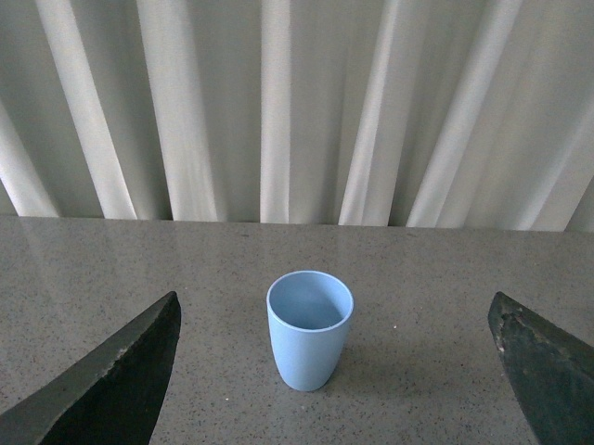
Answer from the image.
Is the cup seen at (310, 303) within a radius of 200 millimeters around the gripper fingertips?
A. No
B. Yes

A

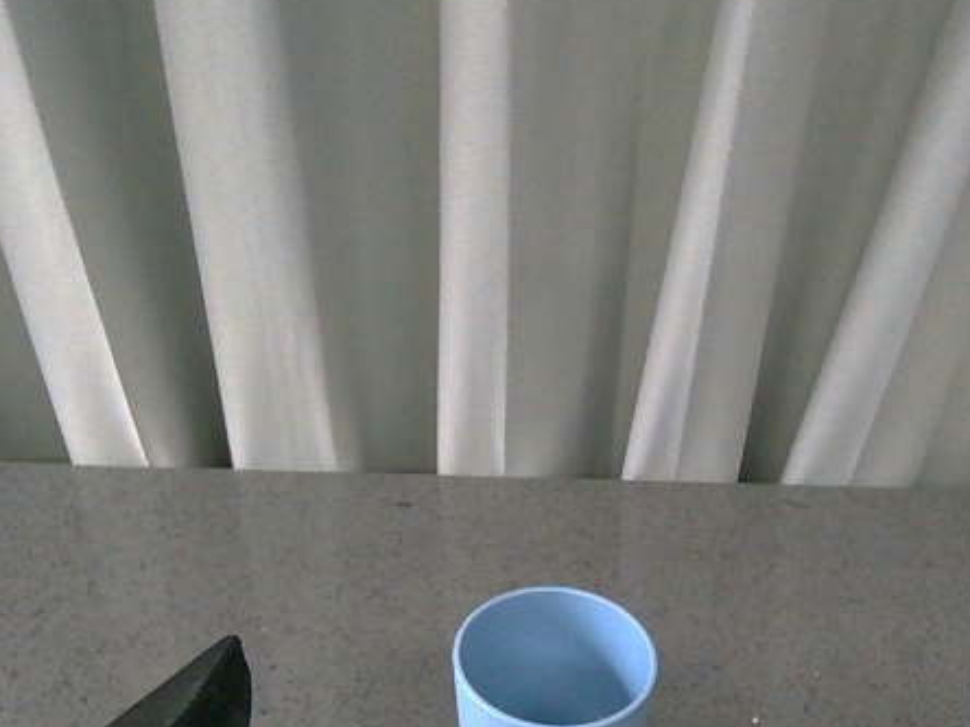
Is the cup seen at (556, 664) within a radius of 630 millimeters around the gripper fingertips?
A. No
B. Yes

B

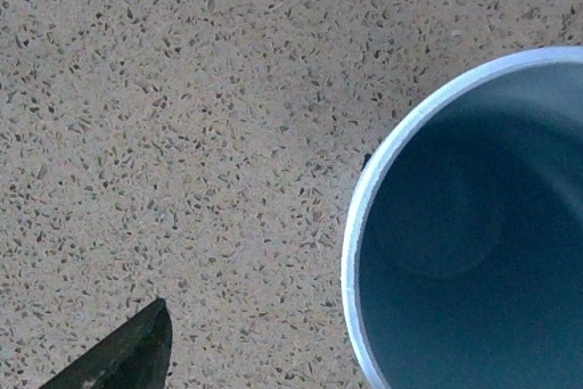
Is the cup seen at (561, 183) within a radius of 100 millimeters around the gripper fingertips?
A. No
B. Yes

B

